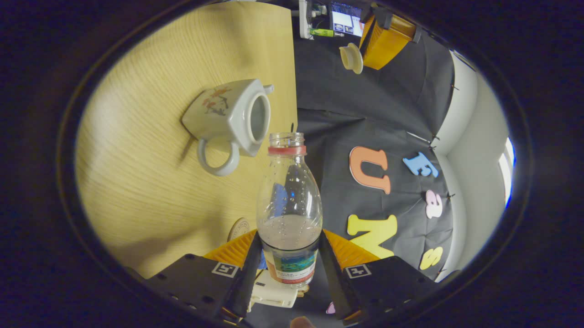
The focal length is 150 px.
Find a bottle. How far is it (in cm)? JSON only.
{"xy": [289, 219], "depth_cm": 10.5}
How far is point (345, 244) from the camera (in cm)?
10.3
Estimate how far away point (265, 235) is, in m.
0.110
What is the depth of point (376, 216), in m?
0.625
